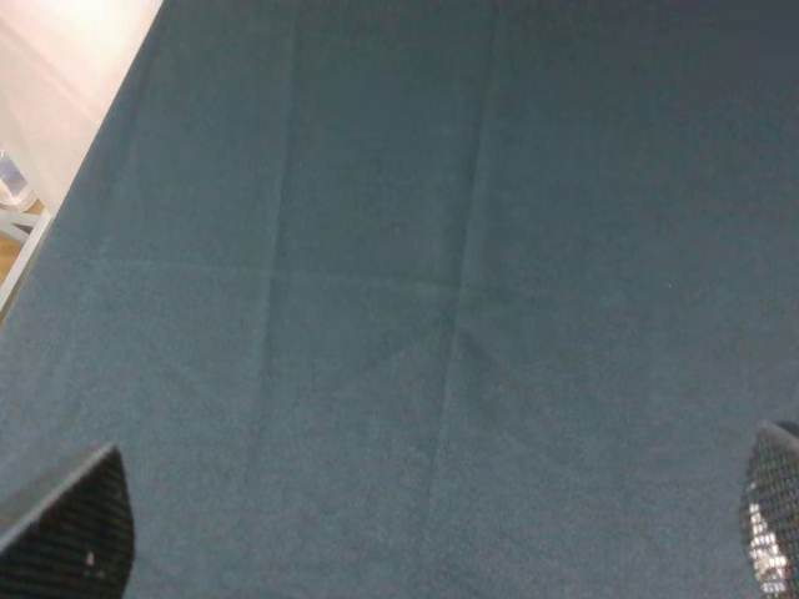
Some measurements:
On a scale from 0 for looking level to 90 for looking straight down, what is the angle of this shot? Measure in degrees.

60°

